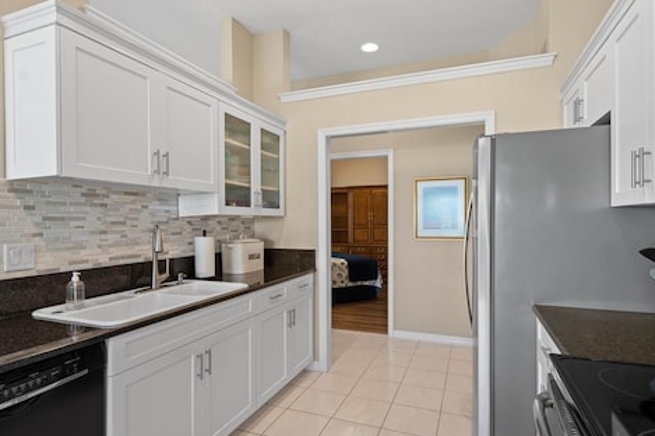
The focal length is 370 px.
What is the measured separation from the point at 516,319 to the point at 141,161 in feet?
6.79

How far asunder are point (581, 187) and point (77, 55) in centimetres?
237

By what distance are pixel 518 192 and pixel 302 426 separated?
75.0 inches

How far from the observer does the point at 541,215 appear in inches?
70.5

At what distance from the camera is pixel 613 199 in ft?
5.39

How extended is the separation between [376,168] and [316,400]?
5.58 m

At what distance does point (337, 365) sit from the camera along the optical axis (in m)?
3.40

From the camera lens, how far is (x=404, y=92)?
9.98ft

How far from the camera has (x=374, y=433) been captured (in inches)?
90.2

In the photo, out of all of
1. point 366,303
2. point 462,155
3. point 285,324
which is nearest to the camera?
point 285,324

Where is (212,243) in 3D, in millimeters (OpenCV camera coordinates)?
(-851, 192, 2772)

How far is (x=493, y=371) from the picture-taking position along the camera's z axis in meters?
1.86

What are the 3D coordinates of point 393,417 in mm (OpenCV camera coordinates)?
(440, 1332, 2488)

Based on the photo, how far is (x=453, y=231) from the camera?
13.0 ft

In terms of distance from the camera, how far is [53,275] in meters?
1.82

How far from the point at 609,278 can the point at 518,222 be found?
17.9 inches

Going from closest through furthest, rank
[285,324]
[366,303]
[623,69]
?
[623,69] → [285,324] → [366,303]

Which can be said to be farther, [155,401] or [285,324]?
[285,324]

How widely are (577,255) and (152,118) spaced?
89.1 inches

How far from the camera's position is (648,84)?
1.35 meters

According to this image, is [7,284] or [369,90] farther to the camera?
[369,90]

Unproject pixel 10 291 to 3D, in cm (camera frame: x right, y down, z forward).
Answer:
(-139, 32, 165)

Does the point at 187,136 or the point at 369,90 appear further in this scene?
the point at 369,90
